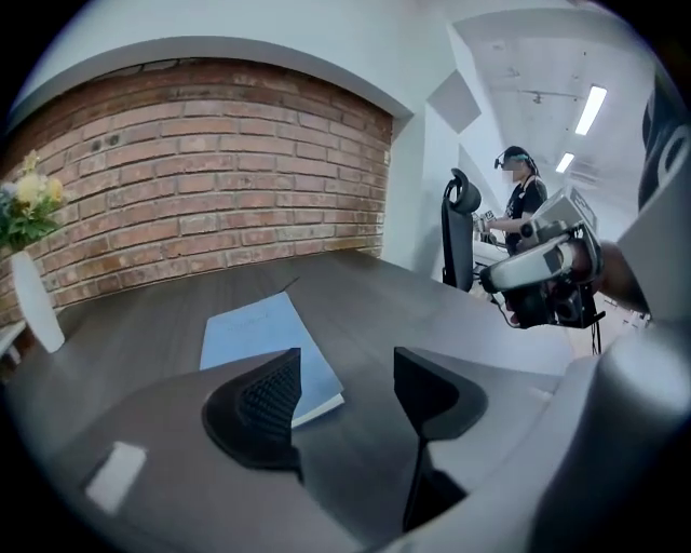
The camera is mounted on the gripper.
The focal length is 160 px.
Which is at less depth: point (319, 194) or point (219, 328)?
point (219, 328)
What's the distance from my viewpoint to the notebook? Use centimetres. Answer "missing" if you can't see it.
20.9
Is the distance from the camera to point (278, 401) smaller than the distance from the camera to point (259, 165)?
Yes
